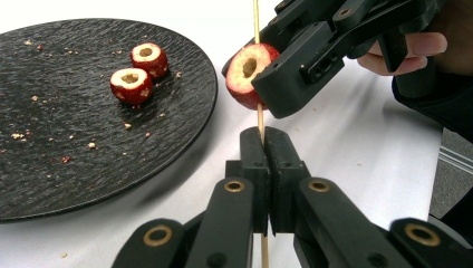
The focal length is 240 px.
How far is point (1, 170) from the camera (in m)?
0.14
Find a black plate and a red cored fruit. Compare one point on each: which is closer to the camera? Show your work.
Black plate: at (76, 115), depth ≈ 17.7 cm
Red cored fruit: at (257, 55), depth ≈ 9.9 cm
Depths: 9.9 < 17.7
Answer: red cored fruit
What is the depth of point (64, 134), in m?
0.16
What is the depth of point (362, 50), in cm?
11.1
